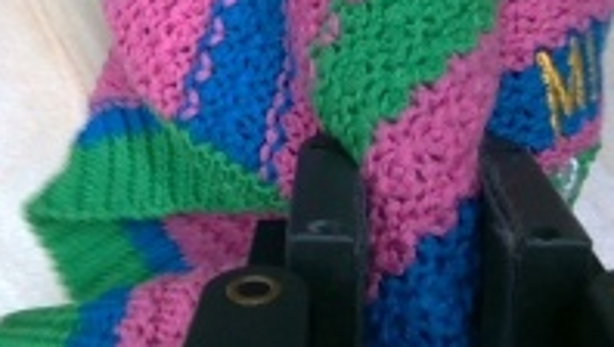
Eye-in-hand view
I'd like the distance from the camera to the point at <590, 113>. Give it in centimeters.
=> 12.1 cm
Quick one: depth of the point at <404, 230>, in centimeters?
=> 8.7 cm
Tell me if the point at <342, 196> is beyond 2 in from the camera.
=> yes
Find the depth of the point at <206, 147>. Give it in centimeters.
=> 11.6 cm
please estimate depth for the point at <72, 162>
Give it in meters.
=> 0.135 m
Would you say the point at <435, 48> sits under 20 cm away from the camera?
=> yes
